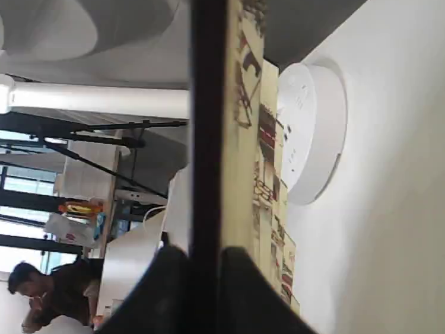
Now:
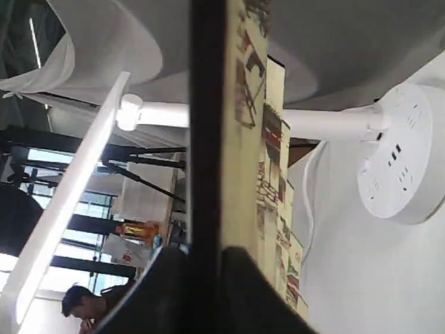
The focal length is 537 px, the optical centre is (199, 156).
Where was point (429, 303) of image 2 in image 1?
[314, 283]
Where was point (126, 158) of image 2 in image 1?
[64, 135]
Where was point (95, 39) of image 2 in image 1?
[26, 11]
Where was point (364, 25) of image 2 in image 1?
[298, 0]
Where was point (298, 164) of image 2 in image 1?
hidden
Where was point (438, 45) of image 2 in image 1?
hidden
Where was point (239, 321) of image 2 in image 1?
on the gripper
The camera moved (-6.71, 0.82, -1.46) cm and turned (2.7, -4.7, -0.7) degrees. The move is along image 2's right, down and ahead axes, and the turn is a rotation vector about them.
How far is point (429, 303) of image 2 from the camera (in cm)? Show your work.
In image 1: (314, 283)
Lens distortion: small
With the camera's turn undone = (314, 283) rotated by (-2.7, 4.7, 0.7) degrees = (361, 315)
Disparity in x = 361 - 429 = -68 px
Pixels from centre = 361 - 199 = 162 px
Depth = (focal length * move right - pixels from centre * move ahead) / disparity = (537 * (-6.71) - 162 * (-1.46)) / (-68) = (-3603.27 - (-236.52)) / (-68) = -3366.75 / (-68) = 49.5 cm
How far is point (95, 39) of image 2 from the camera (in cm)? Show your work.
In image 1: (26, 11)
Lens distortion: small
With the camera's turn undone = (26, 11) rotated by (-2.7, 4.7, 0.7) degrees = (77, 39)
Disparity in x = 77 - 95 = -18 px
Pixels from centre = 77 - 199 = -122 px
Depth = (focal length * move right - pixels from centre * move ahead) / disparity = (537 * (-6.71) - (-122) * (-1.46)) / (-18) = (-3603.27 - 178.12) / (-18) = -3781.39 / (-18) = 210.1 cm
